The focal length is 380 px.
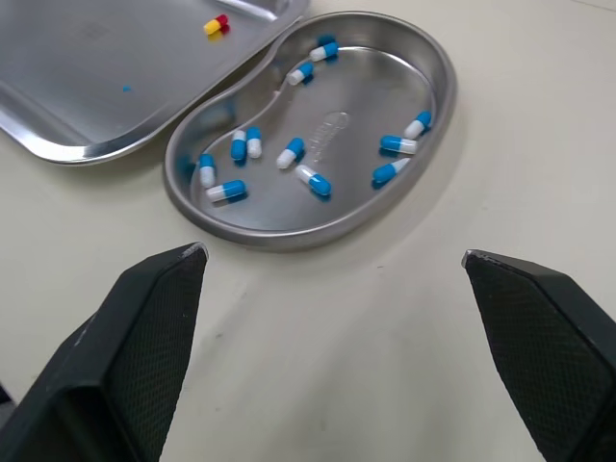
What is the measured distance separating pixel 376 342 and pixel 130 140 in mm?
157

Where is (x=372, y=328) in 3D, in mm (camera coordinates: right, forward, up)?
(27, 155, -39)

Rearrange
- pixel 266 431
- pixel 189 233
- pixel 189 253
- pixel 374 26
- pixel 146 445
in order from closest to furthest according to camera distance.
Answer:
pixel 146 445 < pixel 189 253 < pixel 266 431 < pixel 189 233 < pixel 374 26

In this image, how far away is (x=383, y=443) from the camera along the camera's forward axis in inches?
5.15

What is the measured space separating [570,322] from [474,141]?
0.161 meters

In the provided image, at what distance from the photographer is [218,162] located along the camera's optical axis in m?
0.207

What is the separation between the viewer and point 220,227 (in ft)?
0.523

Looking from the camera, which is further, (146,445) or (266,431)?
(266,431)

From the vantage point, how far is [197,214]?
163 millimetres

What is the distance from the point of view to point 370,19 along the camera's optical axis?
0.768 feet

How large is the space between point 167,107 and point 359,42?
0.132 metres

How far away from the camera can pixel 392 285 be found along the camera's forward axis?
16.4cm

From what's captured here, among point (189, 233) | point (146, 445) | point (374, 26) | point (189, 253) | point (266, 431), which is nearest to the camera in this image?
point (146, 445)

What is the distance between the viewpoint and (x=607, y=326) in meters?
0.063

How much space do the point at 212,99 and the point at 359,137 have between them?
8.3 centimetres

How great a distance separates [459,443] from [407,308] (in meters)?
0.053

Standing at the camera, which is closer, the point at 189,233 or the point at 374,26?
the point at 189,233

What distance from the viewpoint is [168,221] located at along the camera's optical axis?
7.64 inches

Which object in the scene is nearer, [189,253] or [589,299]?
[589,299]

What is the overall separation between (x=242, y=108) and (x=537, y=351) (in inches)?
7.51

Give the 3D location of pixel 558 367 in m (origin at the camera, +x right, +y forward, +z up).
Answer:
(0.045, 0.066, -0.024)

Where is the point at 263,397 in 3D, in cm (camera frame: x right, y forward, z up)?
(-1.8, 14.5, -6.3)

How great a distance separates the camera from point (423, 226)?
0.582ft
